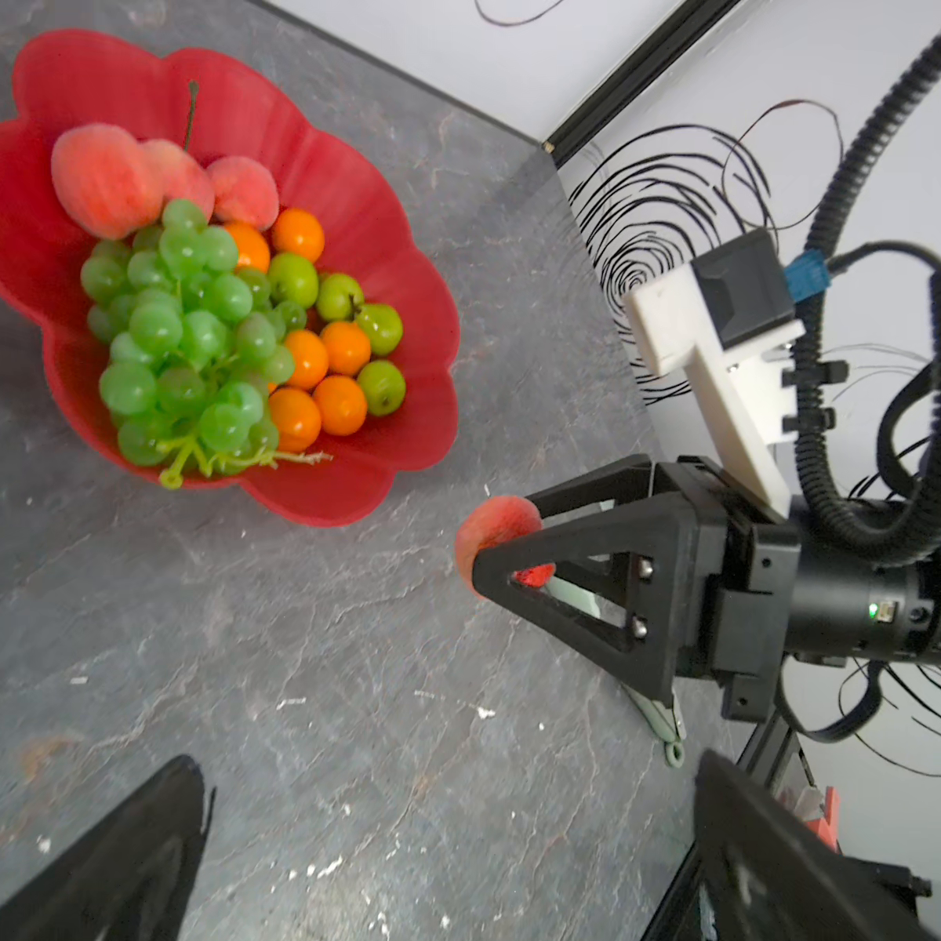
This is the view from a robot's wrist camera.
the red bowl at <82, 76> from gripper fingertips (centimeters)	31.6
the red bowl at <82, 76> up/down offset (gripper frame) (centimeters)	up by 13.3
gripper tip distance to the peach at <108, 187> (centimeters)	25.4
